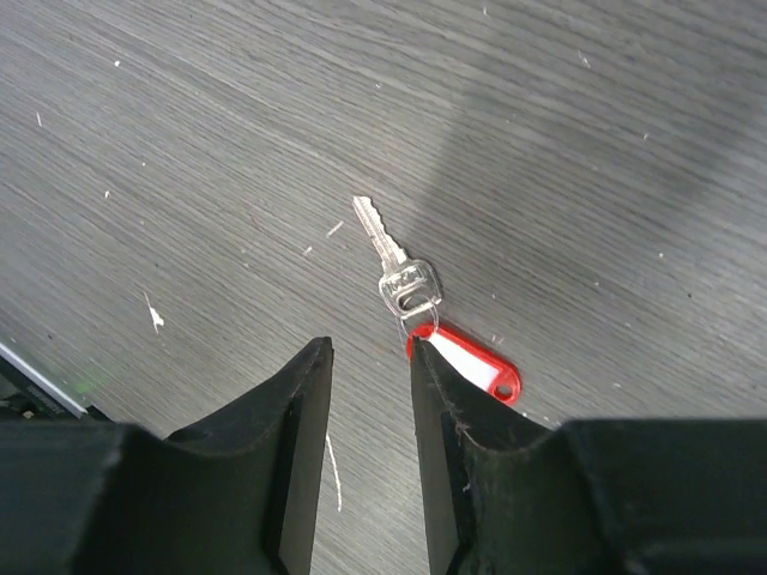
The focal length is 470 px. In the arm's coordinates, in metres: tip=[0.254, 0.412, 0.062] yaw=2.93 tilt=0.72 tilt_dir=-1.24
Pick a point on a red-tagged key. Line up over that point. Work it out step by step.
Red-tagged key: pixel (410, 288)
Going straight down, the gripper lands at: (419, 308)
Offset right in the image ≈ -0.004 m
Offset up in the image ≈ 0.007 m
Image right, in the arm's axes = (cos(yaw), sin(yaw)) = (cos(2.93), sin(2.93)) = (-0.978, 0.210)
Image up, in the arm's axes = (-sin(yaw), cos(yaw)) = (-0.210, -0.978)
Move = offset right × image right + offset up × image up = -0.004 × (-0.978, 0.210) + 0.007 × (-0.210, -0.978) = (0.002, -0.008) m
New position = tip + move = (0.254, 0.412) + (0.002, -0.008) = (0.256, 0.404) m
Distance to move = √(0.002² + (-0.008)²) = 0.008 m
Lined up already (within 0.02 m)? 0.008 < 0.02, so yes
